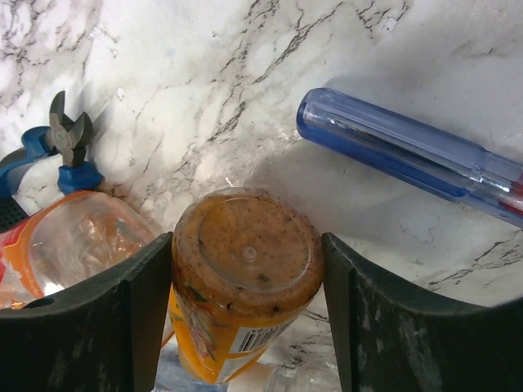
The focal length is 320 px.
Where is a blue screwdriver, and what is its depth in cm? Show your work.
Location: (409, 151)
Opposite edges: (405, 180), (427, 125)
Apparent size = √((427 - 405)² + (180 - 125)²) = 59 px
True size ≈ 2.1 cm
Distance = focal length × true size / apparent size = 320 × 2.1 / 59 = 11.4 cm
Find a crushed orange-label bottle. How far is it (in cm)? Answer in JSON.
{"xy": [73, 237], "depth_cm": 16.5}
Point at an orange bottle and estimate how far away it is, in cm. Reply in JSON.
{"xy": [241, 278], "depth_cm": 11.1}
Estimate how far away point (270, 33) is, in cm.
13.5
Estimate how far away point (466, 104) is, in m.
0.115
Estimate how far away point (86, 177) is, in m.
0.205
